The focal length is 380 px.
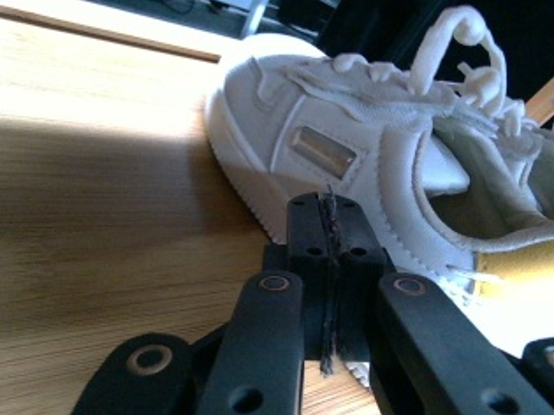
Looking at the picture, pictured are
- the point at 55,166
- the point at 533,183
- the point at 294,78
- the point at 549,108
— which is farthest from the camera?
the point at 549,108

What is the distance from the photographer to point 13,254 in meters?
0.10

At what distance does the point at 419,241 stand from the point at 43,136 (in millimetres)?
123

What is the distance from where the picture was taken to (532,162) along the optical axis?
0.536 ft

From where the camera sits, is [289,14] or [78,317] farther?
[289,14]

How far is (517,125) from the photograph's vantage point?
16.6 centimetres

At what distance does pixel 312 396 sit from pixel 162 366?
0.07 m

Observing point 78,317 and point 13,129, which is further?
point 13,129

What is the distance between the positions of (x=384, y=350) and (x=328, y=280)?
0.02 metres

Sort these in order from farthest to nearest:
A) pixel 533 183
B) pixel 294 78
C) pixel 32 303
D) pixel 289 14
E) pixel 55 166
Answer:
pixel 289 14, pixel 533 183, pixel 294 78, pixel 55 166, pixel 32 303

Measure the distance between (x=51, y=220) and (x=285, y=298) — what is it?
0.08m

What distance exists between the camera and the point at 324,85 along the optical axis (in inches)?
5.41

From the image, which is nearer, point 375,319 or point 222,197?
point 375,319

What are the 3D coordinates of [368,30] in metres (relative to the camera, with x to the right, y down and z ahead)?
(0.328, -0.632, 1.350)

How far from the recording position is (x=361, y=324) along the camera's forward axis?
8.0 cm

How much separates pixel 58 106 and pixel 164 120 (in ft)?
0.12

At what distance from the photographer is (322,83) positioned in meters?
0.14

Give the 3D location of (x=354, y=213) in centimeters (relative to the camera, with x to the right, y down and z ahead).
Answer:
(1.9, 0.2, 9.5)

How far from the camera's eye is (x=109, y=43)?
0.568 ft

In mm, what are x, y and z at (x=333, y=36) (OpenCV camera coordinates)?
(215, -652, 1442)

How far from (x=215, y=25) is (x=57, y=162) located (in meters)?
2.00

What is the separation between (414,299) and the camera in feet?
0.22

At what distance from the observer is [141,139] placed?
14.5cm
